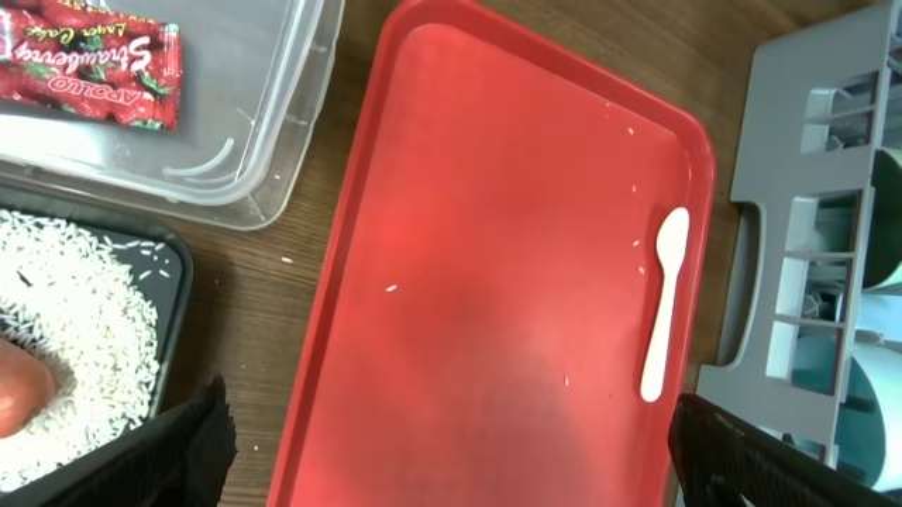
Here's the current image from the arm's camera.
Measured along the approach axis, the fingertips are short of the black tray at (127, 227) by 14.3 centimetres.
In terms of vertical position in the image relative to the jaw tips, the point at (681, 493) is further down.
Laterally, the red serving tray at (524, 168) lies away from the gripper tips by 5.3 centimetres to the right.
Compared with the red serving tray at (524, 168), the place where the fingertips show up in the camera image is lower.
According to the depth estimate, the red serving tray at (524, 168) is 32.8 centimetres from the camera.
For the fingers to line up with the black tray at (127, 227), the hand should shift 16.5 centimetres to the left.
